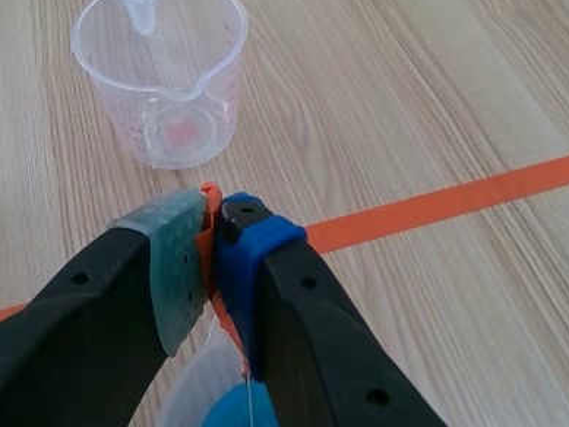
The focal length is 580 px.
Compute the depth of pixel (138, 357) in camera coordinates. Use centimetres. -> 10.1
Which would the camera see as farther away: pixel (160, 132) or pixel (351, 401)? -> pixel (160, 132)
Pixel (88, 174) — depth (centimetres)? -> 35.6
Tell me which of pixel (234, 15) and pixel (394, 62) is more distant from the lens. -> pixel (394, 62)
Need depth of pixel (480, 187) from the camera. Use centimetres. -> 35.5
